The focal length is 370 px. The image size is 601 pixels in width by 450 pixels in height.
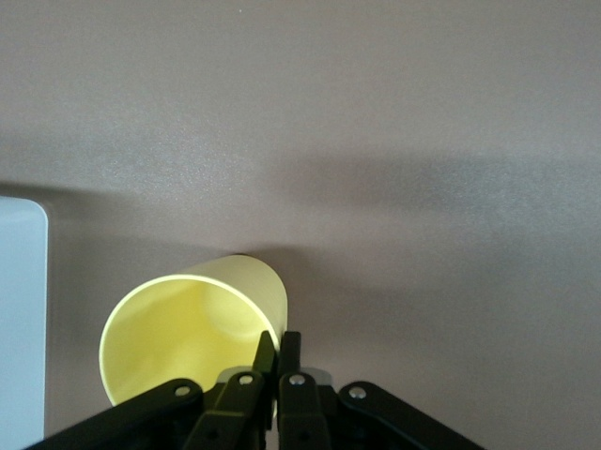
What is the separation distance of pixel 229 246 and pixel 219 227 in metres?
0.01

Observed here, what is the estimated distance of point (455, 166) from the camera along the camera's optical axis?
0.21 meters

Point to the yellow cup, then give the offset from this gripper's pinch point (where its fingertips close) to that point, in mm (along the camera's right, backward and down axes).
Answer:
(182,333), offset (-56, -35, -5)

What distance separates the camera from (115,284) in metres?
0.22

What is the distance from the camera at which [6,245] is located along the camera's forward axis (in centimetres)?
22.1

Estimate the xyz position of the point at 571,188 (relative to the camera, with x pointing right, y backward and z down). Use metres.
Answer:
(0.161, -0.216, -0.024)

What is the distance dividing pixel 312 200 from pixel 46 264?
0.17 meters

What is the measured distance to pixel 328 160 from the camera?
0.701 ft

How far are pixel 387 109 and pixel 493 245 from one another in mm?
105

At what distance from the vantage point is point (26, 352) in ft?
0.76

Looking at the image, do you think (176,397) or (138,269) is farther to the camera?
(138,269)

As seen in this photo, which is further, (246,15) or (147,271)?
(147,271)

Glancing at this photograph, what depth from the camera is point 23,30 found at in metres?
0.20

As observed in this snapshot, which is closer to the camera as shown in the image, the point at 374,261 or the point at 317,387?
the point at 317,387

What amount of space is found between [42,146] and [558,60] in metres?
0.30

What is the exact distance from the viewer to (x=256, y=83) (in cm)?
20.8

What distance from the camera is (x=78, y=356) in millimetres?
231

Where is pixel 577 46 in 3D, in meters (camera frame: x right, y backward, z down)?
(0.155, -0.205, -0.104)
